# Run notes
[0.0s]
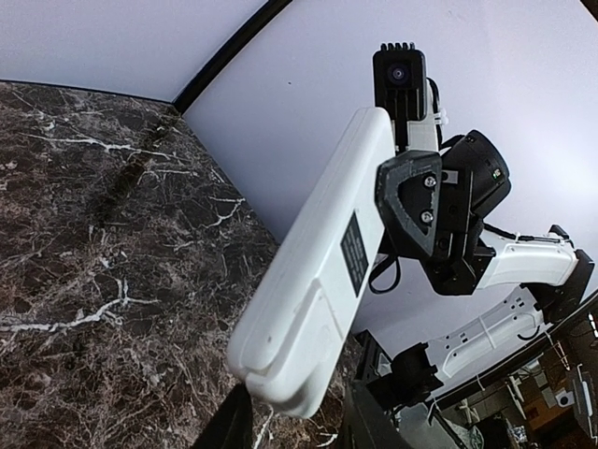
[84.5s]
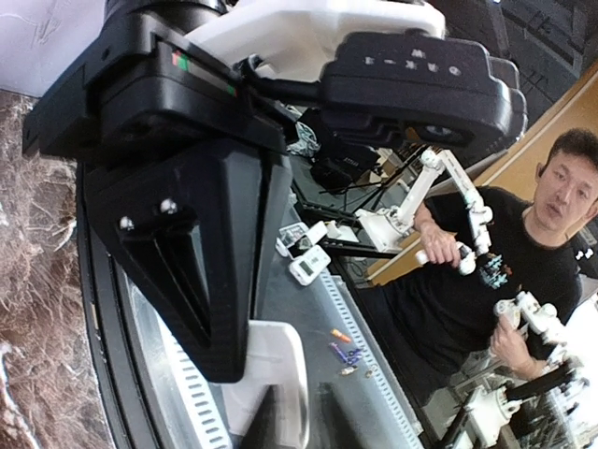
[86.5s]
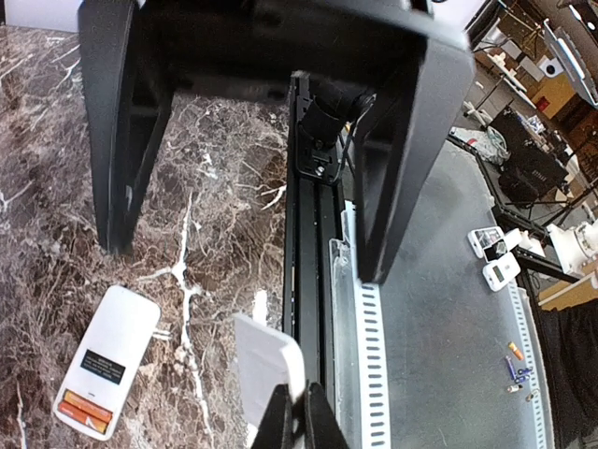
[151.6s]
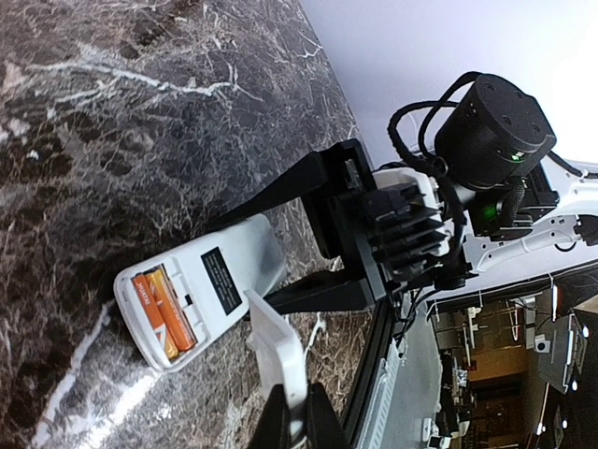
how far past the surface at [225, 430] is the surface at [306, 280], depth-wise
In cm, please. Around 6.0 centimetres.
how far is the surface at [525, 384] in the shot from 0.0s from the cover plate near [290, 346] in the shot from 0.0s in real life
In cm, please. Around 459.1 centimetres.
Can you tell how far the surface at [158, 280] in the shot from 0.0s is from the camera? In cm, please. Around 36.0 centimetres.
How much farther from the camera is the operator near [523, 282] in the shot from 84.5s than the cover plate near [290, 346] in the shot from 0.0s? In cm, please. 66.7 centimetres.
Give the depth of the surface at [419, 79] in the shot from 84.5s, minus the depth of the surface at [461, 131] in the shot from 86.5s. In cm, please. -278.1 centimetres.
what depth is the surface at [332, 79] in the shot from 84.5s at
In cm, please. Around 7.1 centimetres.
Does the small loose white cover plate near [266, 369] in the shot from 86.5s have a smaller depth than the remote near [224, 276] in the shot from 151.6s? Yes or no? Yes.
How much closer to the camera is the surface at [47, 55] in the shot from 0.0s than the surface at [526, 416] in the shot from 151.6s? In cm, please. 260.2 centimetres.
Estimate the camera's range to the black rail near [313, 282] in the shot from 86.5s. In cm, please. Around 36.1 centimetres.
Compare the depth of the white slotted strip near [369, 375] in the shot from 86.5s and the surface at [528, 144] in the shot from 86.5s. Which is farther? The surface at [528, 144] in the shot from 86.5s.
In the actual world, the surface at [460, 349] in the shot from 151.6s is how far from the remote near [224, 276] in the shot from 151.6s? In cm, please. Around 452.8 centimetres.
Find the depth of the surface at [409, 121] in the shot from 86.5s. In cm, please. Around 8.4 centimetres.
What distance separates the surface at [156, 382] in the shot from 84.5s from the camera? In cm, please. Around 29.5 centimetres.
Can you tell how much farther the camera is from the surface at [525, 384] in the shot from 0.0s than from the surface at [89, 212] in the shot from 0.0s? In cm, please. Around 263.3 centimetres.
